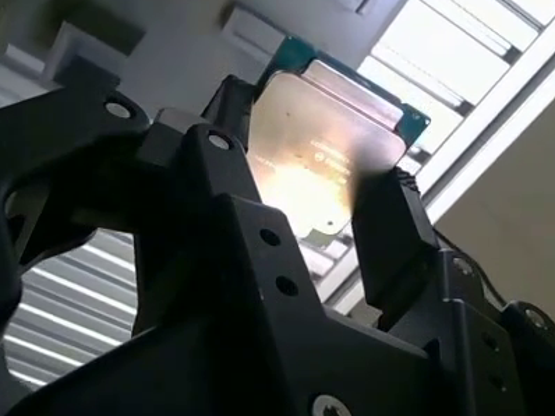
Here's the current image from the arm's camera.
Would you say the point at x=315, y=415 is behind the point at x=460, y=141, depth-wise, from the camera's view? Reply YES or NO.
NO

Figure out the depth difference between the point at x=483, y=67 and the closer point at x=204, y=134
19.7 centimeters

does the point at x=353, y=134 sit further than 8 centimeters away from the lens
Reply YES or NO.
YES

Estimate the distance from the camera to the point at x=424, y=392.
8.3 centimeters

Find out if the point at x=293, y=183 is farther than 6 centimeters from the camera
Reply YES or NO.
YES

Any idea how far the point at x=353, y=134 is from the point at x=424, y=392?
7.4 centimeters

